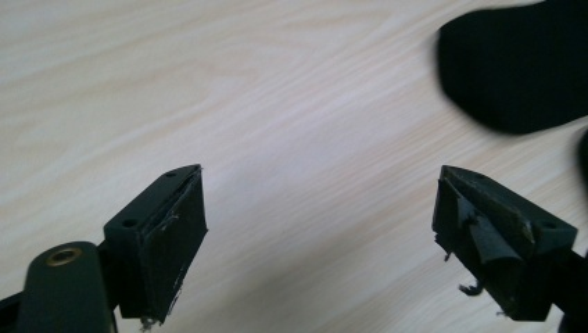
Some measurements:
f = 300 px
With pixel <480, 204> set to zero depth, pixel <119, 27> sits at 4.2 inches.
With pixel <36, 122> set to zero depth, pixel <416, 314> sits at -1.3 inches.
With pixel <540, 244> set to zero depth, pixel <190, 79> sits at 4.3 inches.
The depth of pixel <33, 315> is 1.9 inches.
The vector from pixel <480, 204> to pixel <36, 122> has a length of 8.1 inches.
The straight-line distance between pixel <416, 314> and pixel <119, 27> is 8.9 inches.
